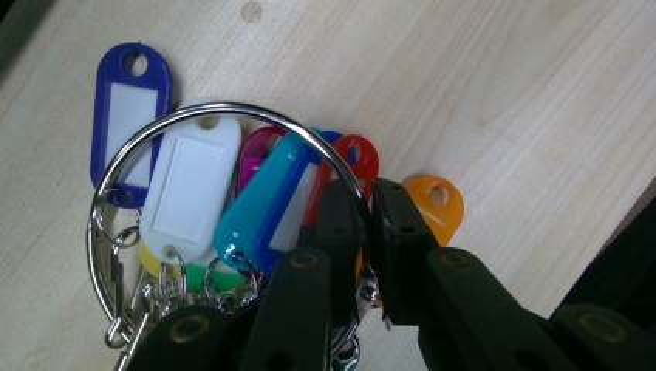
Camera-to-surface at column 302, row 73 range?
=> The surface at column 302, row 73 sits about 105mm away.
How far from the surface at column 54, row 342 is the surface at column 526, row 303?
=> Approximately 165mm.
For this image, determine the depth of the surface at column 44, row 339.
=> About 106mm from the camera.
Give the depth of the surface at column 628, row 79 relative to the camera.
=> Estimated at 120mm.
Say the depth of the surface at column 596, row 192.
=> 125mm, roughly.
